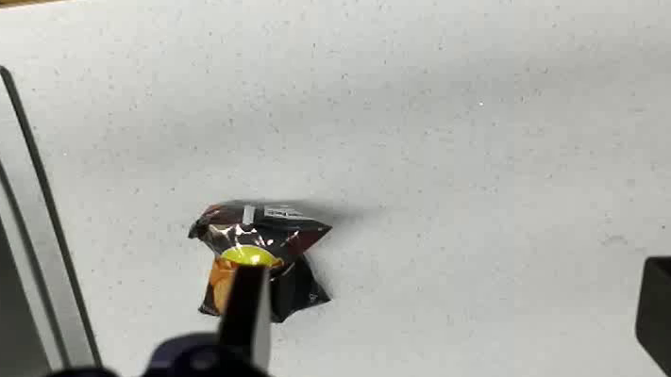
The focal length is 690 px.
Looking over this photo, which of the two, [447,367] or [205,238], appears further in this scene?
[447,367]

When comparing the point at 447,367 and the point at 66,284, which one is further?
the point at 447,367

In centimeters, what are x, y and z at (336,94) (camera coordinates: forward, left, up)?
(60.2, -0.1, 8.1)

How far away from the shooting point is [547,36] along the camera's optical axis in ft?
1.990

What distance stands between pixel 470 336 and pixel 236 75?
357 mm

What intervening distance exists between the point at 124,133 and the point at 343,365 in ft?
1.045

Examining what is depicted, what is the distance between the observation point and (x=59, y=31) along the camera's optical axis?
21.88 inches

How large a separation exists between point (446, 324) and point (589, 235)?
0.167 metres

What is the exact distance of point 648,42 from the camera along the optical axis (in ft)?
2.033

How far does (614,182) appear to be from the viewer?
2.184 ft

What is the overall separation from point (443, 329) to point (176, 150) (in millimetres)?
322

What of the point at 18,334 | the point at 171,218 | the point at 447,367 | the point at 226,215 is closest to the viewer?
the point at 226,215

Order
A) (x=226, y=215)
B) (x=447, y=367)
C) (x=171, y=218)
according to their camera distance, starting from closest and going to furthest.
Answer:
(x=226, y=215) < (x=171, y=218) < (x=447, y=367)

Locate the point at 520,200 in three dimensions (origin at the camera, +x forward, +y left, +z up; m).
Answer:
(0.660, -0.176, -0.012)

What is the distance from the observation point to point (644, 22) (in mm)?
613

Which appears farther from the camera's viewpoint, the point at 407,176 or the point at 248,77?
the point at 407,176

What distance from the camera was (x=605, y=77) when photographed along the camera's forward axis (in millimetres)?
626

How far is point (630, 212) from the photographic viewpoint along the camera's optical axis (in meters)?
0.680

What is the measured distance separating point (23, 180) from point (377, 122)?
313 millimetres

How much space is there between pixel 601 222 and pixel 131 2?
47.9 cm

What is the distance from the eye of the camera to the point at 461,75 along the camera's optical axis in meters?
0.610

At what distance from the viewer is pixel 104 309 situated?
64.8cm

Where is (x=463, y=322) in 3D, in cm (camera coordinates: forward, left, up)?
(70.4, -13.1, -13.8)
